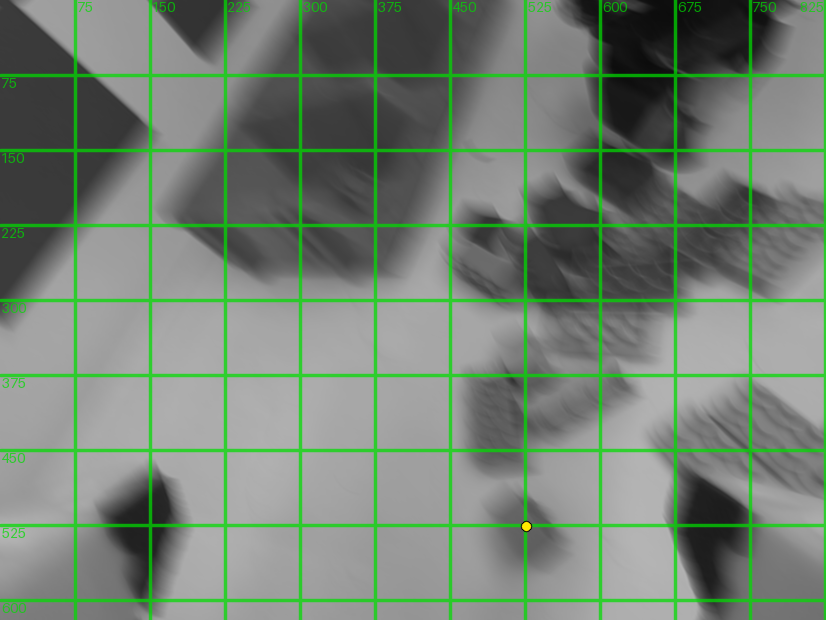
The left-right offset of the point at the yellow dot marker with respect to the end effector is 6 cm right.
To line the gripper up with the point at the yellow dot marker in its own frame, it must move 16 cm down.
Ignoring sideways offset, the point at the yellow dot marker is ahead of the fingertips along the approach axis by 13 cm.
